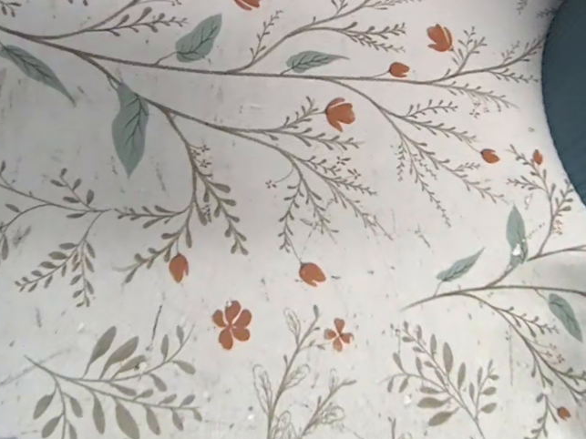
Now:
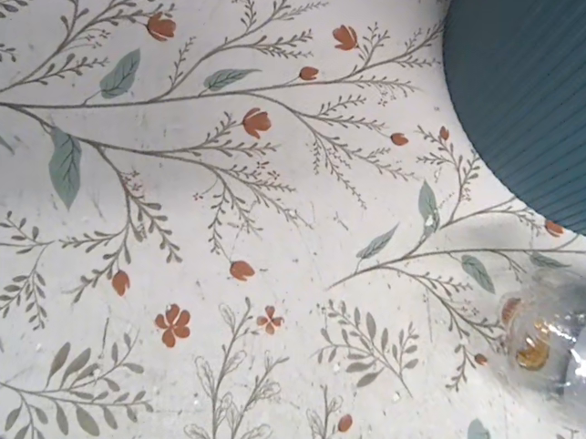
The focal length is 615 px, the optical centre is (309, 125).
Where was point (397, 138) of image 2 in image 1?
[488, 155]
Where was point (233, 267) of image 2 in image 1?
[303, 269]
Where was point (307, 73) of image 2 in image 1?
[397, 69]
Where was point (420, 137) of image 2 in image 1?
[512, 158]
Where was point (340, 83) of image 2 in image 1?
[431, 85]
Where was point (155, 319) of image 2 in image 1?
[213, 314]
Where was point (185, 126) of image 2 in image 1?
[263, 105]
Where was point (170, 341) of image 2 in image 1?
[228, 342]
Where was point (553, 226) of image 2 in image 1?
out of view
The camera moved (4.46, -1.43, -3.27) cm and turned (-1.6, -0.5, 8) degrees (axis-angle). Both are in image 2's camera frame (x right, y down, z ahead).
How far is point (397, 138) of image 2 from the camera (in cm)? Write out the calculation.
Match in image 1: (488, 155)
Lens distortion: small
Corrected for the turn = (488, 155) rotated by (1.6, 0.5, -8) degrees = (495, 112)
Shift in x = 495 - 397 = 98 px
Pixels from centre = 495 - 309 = 186 px
Depth = (focal length · move right - pixels from centre · move ahead) / shift = (615 · 4.46 - 186 · (-3.27)) / 98 = (2742.9 - (-608.22)) / 98 = 3351.12 / 98 = 34.2 cm
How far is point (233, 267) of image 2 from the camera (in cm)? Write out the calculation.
Match in image 1: (303, 269)
Lens distortion: small, but non-square pixels can throw off triangulation
Estimated depth ≈ 30.2 cm
